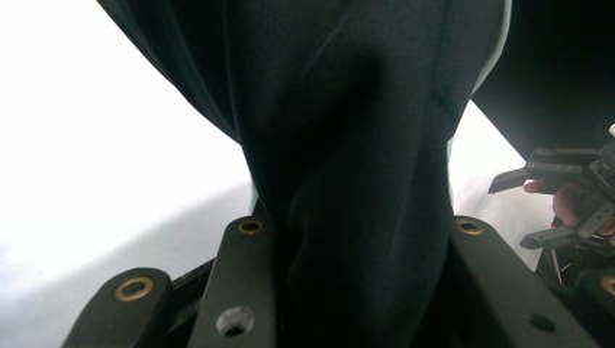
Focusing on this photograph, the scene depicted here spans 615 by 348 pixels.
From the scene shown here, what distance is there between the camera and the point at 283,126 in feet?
0.21

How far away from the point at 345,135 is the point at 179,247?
196mm

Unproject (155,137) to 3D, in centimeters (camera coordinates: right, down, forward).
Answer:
(-11.9, -2.9, 24.7)

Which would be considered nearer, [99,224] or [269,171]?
[269,171]

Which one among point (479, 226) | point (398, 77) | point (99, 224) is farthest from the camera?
point (99, 224)

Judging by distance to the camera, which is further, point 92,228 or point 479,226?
point 92,228

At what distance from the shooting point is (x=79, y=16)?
0.27 m

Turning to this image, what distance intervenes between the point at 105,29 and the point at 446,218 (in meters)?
0.32

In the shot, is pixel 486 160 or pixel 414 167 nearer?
pixel 414 167

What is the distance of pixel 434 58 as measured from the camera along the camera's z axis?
0.06 metres

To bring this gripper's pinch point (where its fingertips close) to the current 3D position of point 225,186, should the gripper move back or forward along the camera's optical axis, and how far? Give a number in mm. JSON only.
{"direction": "forward", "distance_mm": 143}

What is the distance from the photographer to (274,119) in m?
0.06

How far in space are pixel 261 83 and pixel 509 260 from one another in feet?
0.21

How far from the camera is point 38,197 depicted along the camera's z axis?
0.20 meters

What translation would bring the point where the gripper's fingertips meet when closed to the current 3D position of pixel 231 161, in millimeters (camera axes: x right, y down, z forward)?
(-74, -16, 155)

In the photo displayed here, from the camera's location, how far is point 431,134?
0.203 feet

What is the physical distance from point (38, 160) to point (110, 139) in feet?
0.14

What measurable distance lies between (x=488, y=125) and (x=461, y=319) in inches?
20.70

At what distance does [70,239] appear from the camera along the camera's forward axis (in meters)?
0.19

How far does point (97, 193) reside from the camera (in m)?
0.21

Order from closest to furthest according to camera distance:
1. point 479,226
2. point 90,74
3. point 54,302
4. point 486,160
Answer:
point 479,226 → point 54,302 → point 90,74 → point 486,160

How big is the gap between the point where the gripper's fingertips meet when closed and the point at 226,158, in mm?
174

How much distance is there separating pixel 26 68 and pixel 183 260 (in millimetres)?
181

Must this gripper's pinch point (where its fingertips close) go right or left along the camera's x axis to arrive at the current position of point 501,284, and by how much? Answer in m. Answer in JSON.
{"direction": "right", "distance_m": 0.026}

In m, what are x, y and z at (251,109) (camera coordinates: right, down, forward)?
(-0.011, -0.013, 0.063)

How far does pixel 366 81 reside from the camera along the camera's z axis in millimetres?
56

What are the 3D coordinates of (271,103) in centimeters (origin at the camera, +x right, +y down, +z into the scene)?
(-0.7, -1.4, 6.2)
